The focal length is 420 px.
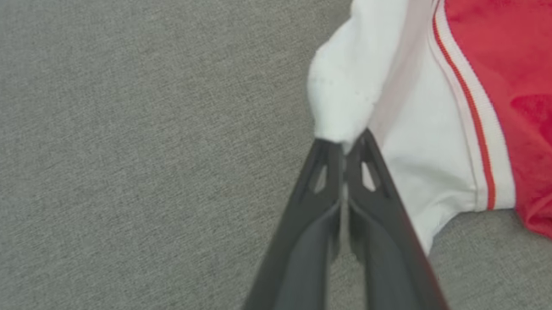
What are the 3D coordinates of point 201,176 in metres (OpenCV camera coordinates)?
(-0.036, 0.010, 0.211)

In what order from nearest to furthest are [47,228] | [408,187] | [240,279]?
[408,187]
[240,279]
[47,228]

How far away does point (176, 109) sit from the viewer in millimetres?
224

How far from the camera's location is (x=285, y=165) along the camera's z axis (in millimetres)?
205

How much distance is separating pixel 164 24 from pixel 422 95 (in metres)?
0.155

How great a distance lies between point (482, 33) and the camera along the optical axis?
19.4cm

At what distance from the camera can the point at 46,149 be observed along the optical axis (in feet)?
0.756

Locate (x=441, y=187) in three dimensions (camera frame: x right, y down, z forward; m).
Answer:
(0.073, 0.014, 0.177)

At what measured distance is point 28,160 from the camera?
0.231 meters

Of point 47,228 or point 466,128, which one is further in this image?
point 47,228

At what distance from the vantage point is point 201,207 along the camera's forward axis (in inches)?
8.12

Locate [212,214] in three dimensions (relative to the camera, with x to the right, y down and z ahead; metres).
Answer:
(-0.029, 0.028, 0.204)

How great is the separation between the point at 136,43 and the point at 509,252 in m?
0.224

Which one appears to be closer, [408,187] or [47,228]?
[408,187]

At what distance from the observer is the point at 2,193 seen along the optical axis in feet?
0.748

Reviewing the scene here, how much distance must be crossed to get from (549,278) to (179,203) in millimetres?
174

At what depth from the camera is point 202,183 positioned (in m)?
0.209

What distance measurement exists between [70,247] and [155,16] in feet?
0.438

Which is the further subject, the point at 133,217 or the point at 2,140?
the point at 2,140

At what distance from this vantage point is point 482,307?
0.176m

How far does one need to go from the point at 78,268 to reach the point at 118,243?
0.021 m

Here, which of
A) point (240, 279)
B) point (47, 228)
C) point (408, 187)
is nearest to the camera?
point (408, 187)

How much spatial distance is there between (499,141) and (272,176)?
0.107 m
